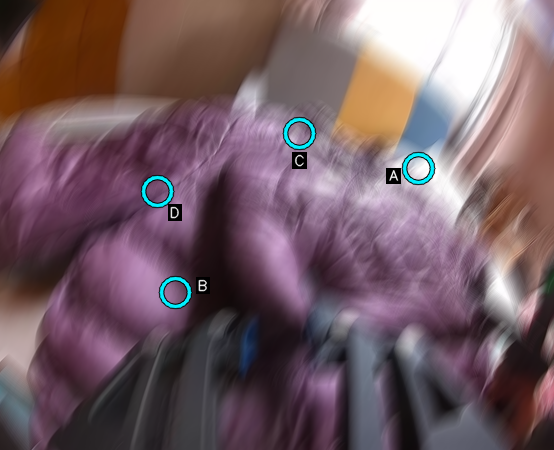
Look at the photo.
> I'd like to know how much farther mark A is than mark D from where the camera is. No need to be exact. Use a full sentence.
In this image, mark A is behind mark D by roughly 0.51 meters.
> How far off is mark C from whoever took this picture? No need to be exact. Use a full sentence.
The range from the camera to mark C is 0.23 meters.
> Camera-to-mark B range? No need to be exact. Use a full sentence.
The distance from the camera to mark B is 0.09 meters.
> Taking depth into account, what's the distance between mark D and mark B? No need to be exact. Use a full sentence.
Taking depth into account, mark D and mark B are 0.06 meters apart.
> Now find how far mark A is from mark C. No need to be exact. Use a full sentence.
The distance separating mark C and mark A is roughly 0.62 meters.
